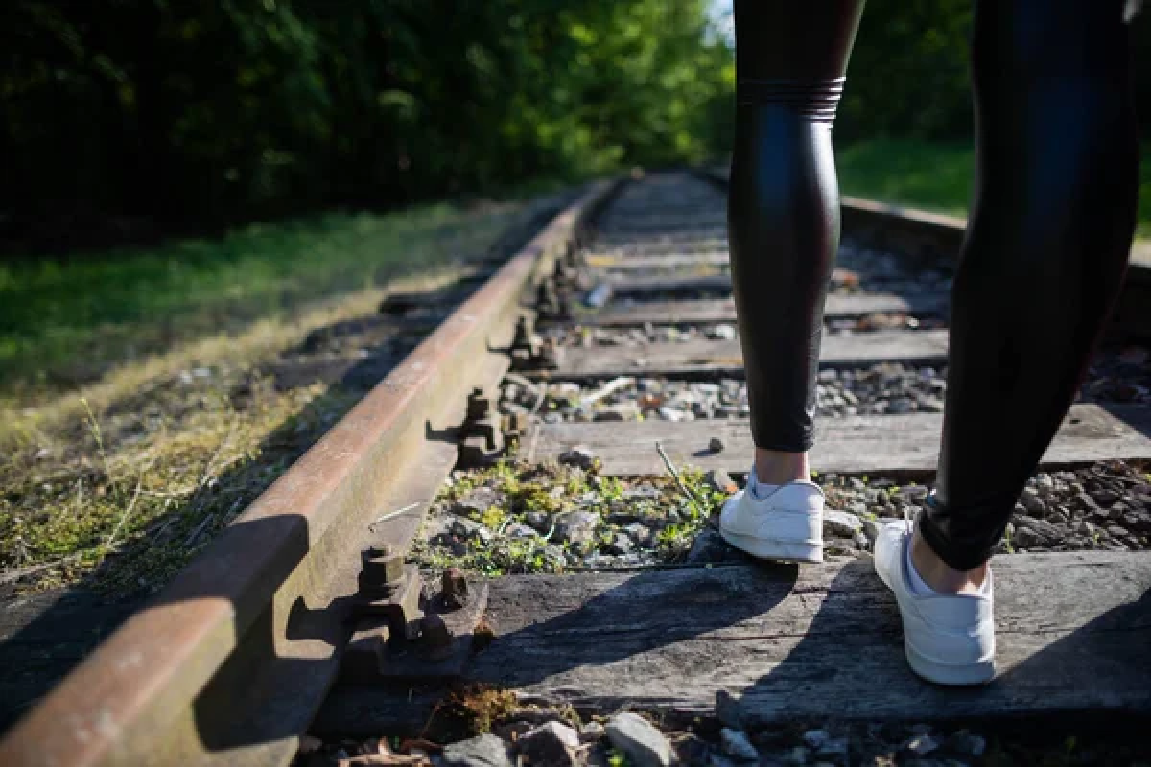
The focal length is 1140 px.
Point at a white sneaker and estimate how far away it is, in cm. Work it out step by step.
Pixel: (939, 618)
Opposite edges: (879, 532), (985, 683)
Span in pixels = sqrt((985 - 879)^2 + (683 - 532)^2) = 184 px
Physical span ≈ 15.5 cm
Distance from the camera = focal length * physical span / span in pixels = 1140 * 15.5 / 184 = 96.0 cm
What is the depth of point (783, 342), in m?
1.097
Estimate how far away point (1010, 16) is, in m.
0.851
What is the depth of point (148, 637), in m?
0.816
